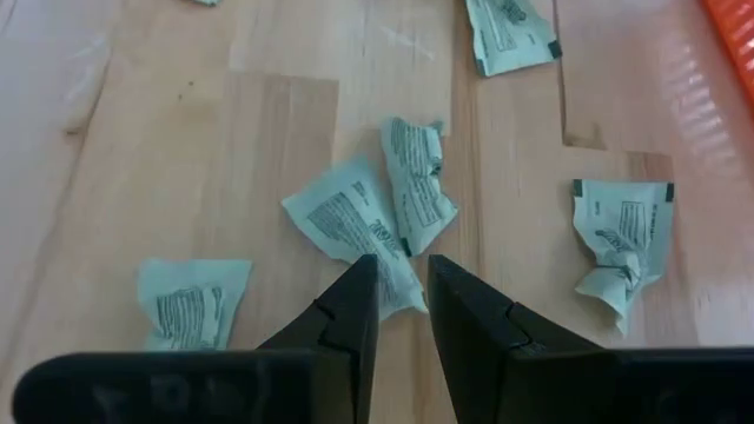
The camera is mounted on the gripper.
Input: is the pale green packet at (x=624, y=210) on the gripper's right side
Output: Yep.
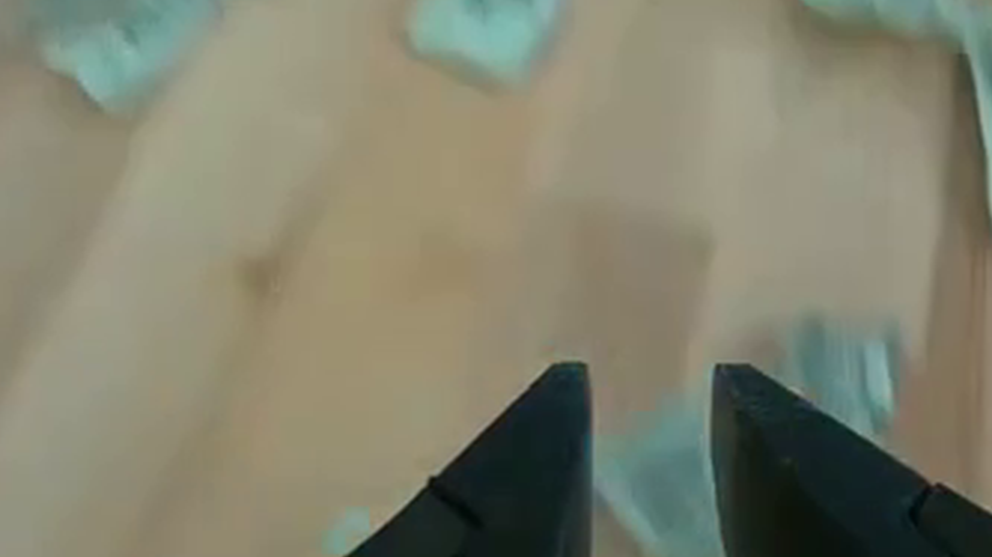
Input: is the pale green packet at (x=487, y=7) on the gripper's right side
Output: Nope.
